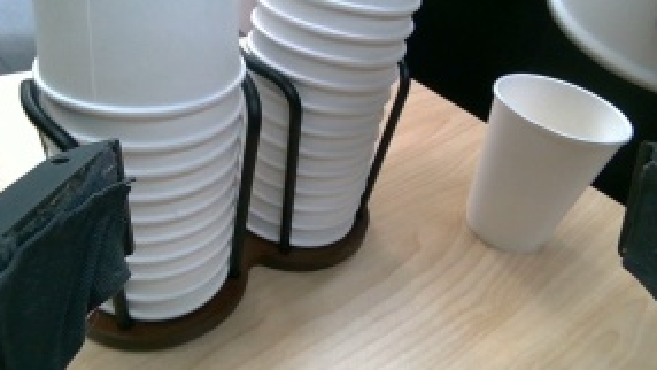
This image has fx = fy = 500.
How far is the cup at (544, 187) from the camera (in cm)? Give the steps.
Physical size ≈ 12.5 cm
Edge pixels: (529, 251), (569, 83)
Apparent size = √((569 - 529)² + (251 - 83)²) = 173 px
Depth = focal length · physical size / apparent size = 500 · 12.5 / 173 = 36.1 cm
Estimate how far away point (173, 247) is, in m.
0.228
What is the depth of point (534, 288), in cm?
33.9
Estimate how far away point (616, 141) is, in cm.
30.0
